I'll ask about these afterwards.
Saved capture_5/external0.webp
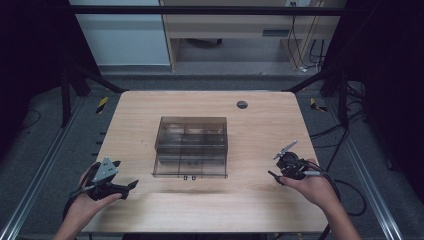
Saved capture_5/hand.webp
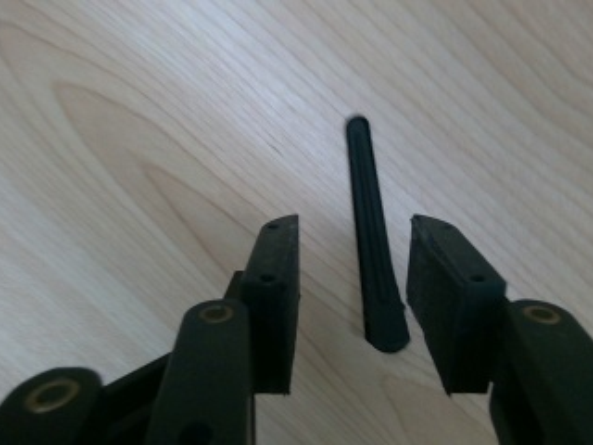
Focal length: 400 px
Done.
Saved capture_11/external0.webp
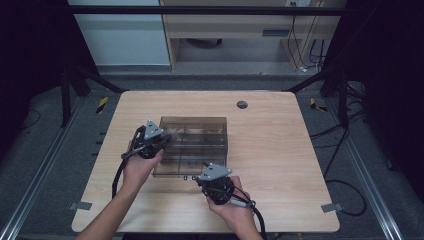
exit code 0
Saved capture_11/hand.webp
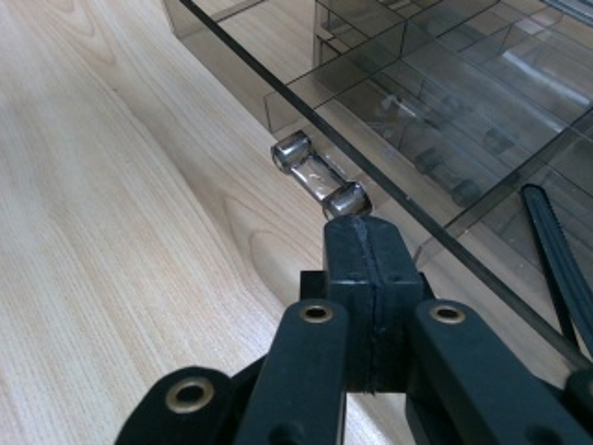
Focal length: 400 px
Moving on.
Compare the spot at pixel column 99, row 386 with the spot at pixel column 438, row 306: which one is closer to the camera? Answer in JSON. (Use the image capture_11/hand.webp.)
{"answer": "spot at pixel column 438, row 306"}
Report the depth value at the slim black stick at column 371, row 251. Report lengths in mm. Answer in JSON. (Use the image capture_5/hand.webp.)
{"answer_mm": 137}
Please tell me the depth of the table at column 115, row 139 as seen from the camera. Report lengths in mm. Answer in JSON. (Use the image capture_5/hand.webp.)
{"answer_mm": 139}
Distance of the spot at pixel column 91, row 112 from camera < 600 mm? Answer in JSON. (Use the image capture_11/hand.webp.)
{"answer": true}
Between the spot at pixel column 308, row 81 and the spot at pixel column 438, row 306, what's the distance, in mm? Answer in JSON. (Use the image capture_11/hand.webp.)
{"answer_mm": 224}
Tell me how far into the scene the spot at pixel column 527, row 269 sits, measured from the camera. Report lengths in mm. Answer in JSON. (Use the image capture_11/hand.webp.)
{"answer_mm": 187}
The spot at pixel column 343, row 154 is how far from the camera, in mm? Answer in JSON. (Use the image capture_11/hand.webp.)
{"answer_mm": 110}
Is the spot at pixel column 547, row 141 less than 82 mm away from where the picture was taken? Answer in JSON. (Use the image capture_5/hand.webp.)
{"answer": false}
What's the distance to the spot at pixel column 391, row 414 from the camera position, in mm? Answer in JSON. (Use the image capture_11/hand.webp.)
{"answer_mm": 156}
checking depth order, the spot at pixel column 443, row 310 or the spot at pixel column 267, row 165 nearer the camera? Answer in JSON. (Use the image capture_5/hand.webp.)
{"answer": "spot at pixel column 443, row 310"}
